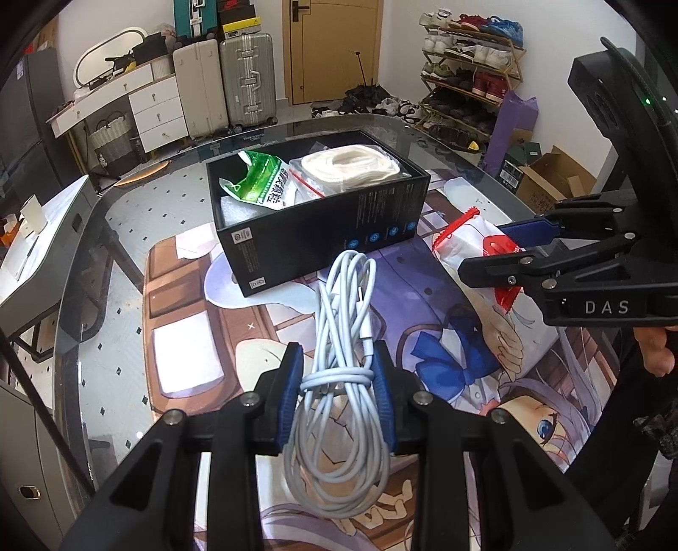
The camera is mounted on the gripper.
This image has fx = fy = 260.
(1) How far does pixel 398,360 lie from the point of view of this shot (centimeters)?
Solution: 17.9cm
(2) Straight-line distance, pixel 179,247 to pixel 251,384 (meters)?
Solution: 0.174m
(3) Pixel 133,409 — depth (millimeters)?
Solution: 486mm
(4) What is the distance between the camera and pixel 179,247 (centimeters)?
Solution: 24.3cm
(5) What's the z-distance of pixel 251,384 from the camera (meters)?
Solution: 0.165m
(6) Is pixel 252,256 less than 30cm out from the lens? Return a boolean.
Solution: true
